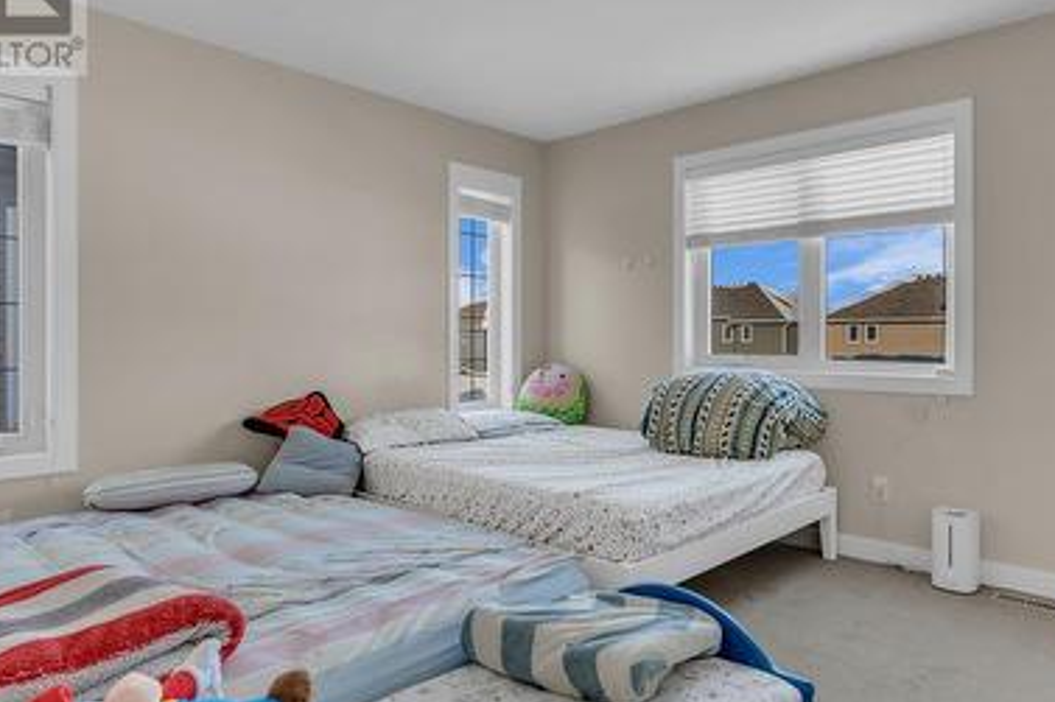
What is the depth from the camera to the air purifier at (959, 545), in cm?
314.8
